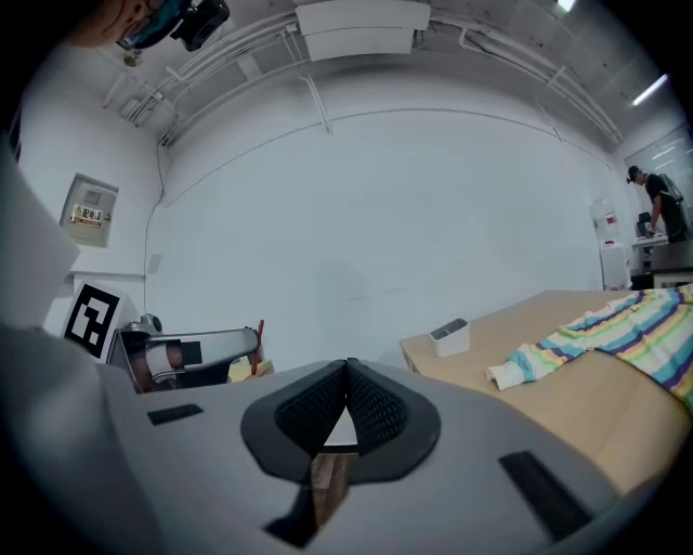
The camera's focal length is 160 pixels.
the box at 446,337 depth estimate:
43.2 cm
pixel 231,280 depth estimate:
84.4 cm
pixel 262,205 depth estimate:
83.9 cm
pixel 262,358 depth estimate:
78.7 cm
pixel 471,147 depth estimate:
72.5 cm
